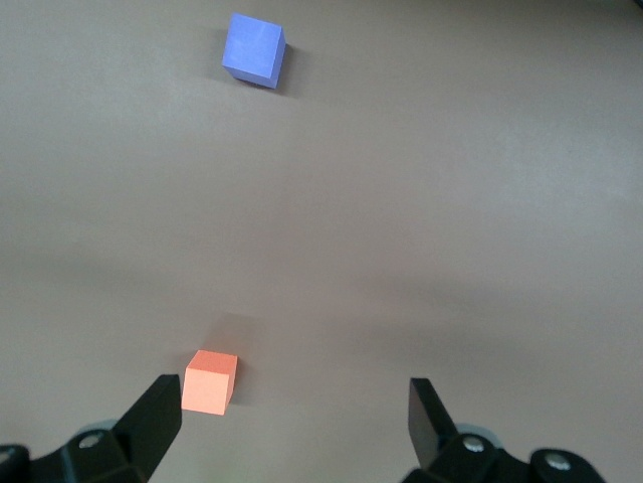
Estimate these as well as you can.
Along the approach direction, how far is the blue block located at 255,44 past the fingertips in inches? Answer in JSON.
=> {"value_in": 12.7}
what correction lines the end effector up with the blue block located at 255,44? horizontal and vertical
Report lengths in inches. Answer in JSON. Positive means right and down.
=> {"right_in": -2.6, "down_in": -10.1}
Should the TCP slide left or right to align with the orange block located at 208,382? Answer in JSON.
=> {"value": "left"}
